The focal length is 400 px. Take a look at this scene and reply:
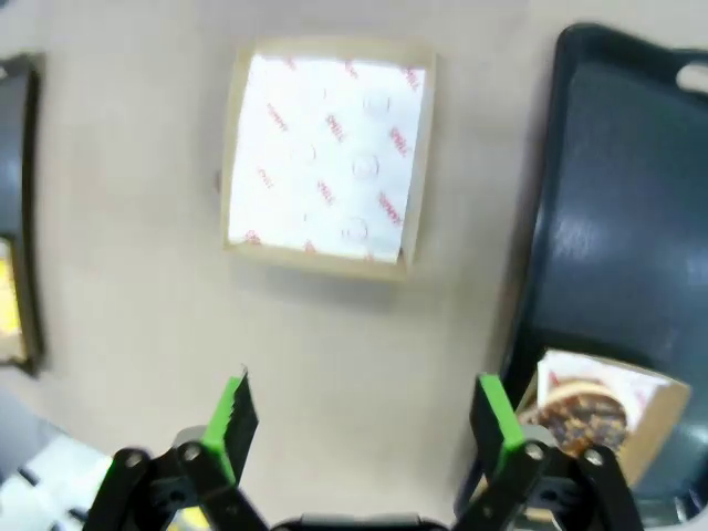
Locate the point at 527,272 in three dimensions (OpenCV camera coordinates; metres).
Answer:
(0.107, -0.002, 0.234)

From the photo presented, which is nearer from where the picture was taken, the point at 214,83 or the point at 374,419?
the point at 214,83

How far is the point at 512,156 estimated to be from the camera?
9.55 inches

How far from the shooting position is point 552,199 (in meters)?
0.237

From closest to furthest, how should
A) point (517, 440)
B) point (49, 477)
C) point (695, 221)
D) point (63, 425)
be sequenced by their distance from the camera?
point (517, 440) < point (695, 221) < point (63, 425) < point (49, 477)

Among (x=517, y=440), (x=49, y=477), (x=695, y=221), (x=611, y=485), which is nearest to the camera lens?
(x=611, y=485)

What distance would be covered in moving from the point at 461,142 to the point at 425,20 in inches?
3.55

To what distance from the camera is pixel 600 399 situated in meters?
0.232

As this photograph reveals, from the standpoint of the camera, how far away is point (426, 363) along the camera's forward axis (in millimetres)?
291

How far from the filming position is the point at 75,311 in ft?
1.187

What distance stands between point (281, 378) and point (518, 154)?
249mm

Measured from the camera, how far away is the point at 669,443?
0.258 meters

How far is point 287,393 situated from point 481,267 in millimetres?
187

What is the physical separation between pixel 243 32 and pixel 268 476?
395 millimetres

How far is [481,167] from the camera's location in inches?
9.80

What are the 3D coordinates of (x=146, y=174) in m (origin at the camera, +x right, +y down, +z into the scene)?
(-0.178, -0.087, 0.302)

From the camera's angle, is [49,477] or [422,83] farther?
[49,477]

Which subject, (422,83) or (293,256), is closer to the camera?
(422,83)

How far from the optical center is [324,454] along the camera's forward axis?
1.092 ft

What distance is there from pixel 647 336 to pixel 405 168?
22.1 centimetres

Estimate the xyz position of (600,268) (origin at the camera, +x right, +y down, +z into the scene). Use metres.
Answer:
(0.169, -0.005, 0.241)

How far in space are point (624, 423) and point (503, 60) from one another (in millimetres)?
268

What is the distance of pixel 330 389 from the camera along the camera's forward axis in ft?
1.029
